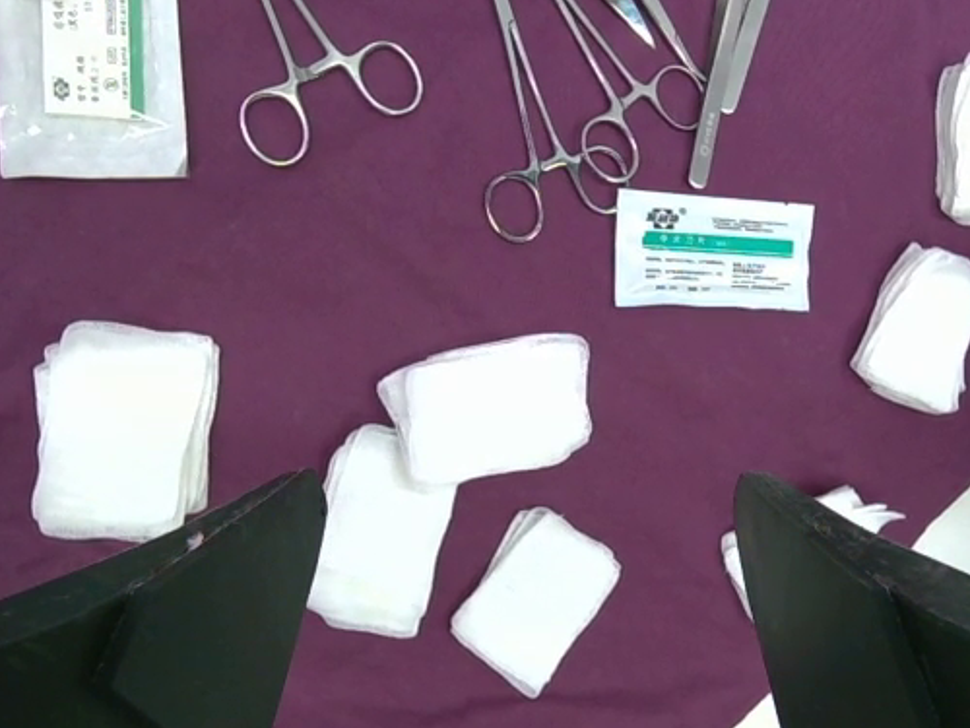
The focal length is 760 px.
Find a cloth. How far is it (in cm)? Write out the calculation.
Position in the image: (385, 532)
Edge pixels: (359, 629), (399, 449)
Size in pixels = √((399 − 359)² + (629 − 449)²) = 184 px
Actual size ≈ 7.3 cm
Depth = focal length × actual size ÷ size in pixels = 760 × 7.3 ÷ 184 = 30.2 cm
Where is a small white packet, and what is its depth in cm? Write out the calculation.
Position in the image: (695, 251)
Edge pixels: (711, 307), (716, 199)
Size in pixels = √((716 − 711)² + (307 − 199)²) = 108 px
Actual size ≈ 4.7 cm
Depth = focal length × actual size ÷ size in pixels = 760 × 4.7 ÷ 108 = 33.1 cm
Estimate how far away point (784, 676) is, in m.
0.12
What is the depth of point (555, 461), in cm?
31.4
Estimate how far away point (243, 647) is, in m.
0.11
